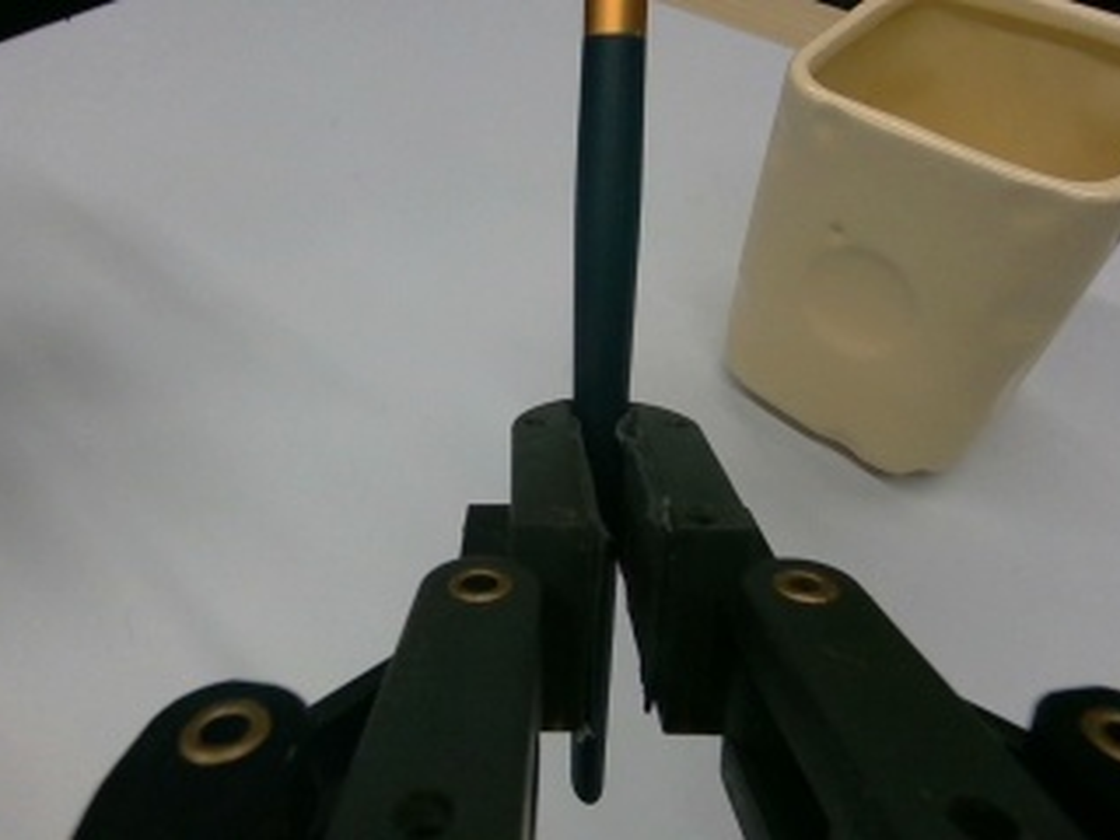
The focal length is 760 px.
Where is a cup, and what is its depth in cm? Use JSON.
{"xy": [985, 127], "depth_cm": 22.1}
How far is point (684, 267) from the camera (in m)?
0.300
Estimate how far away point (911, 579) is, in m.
0.216
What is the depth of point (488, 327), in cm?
28.4
